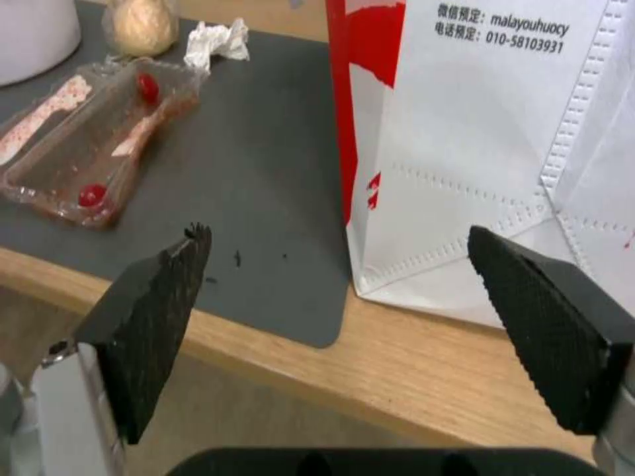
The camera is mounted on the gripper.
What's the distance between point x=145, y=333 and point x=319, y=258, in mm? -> about 217 millimeters
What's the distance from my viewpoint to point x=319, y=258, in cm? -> about 29.4 centimeters
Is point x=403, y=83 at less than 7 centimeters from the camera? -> no
